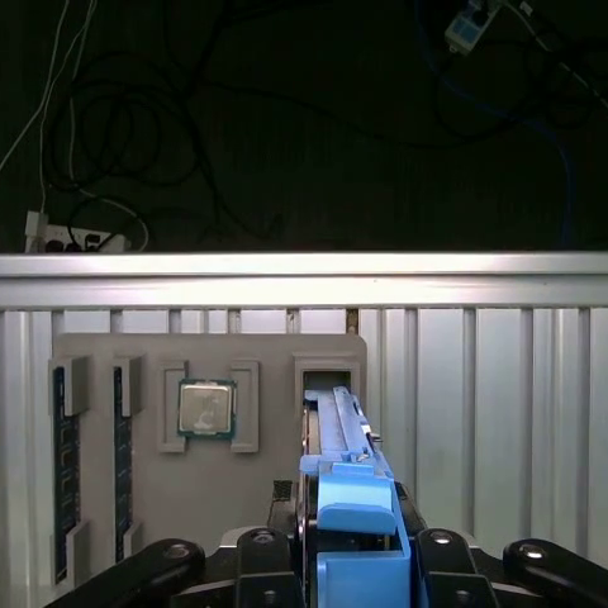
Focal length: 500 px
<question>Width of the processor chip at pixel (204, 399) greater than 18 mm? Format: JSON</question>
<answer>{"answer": true}</answer>
